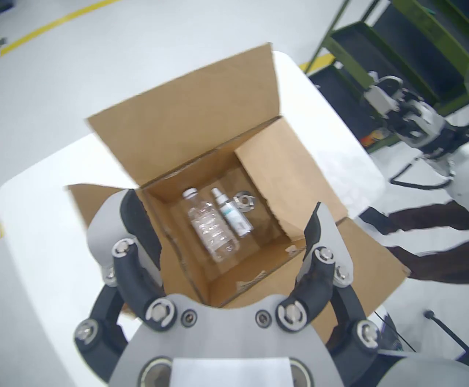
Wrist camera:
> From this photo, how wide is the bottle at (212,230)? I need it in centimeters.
I'd estimate 6.7 centimeters.
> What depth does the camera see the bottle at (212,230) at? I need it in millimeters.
The bottle at (212,230) sits about 402 millimeters away.
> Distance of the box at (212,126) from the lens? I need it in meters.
The depth is 0.293 meters.
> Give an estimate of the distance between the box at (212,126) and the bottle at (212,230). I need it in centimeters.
The distance is about 22.4 centimeters.
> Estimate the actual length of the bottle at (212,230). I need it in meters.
It comes to about 0.185 meters.
